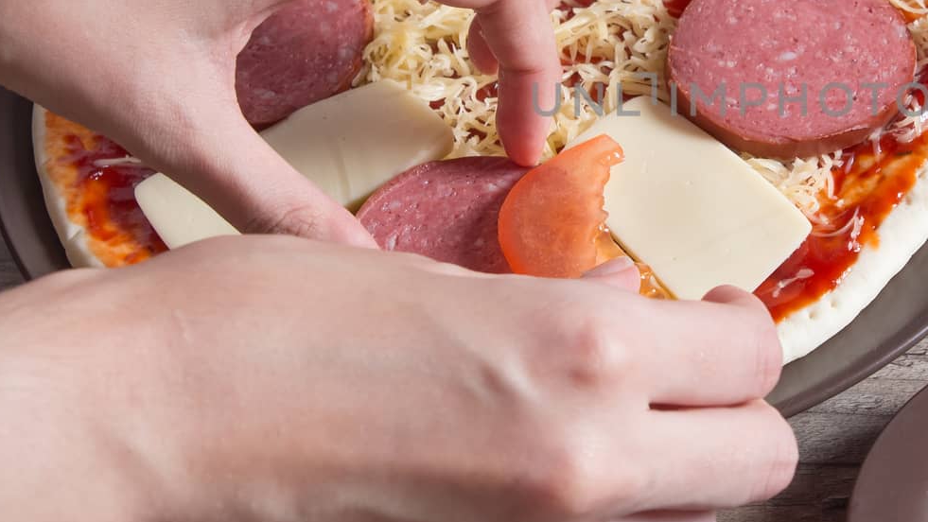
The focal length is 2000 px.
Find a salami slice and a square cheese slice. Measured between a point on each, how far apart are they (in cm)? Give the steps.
Salami slice: at (789, 62), depth ~ 52.7 cm
Square cheese slice: at (320, 153), depth ~ 51.7 cm
Offset in the image plane ~ 12.4 cm
Depth offset = 52.7 - 51.7 = 1.0 cm
Distance = sqrt(offset in the image plane**2 + depth offset**2) = sqrt(12.4**2 + 1.0**2) = 12.4 cm
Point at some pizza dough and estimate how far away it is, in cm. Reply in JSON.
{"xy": [655, 16], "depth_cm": 55.1}
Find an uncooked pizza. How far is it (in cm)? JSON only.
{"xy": [670, 31], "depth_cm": 54.9}
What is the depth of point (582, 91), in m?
0.533
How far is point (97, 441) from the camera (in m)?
0.346
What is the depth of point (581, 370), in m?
0.356
